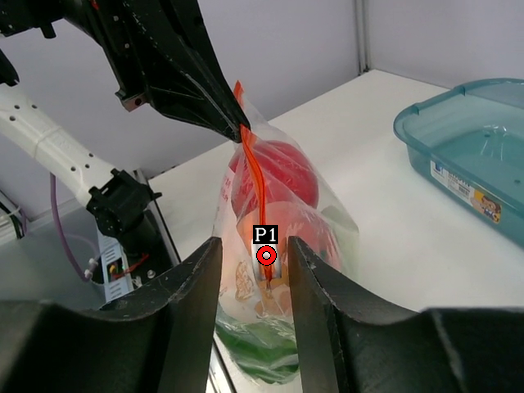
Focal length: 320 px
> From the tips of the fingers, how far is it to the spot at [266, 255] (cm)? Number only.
1.0
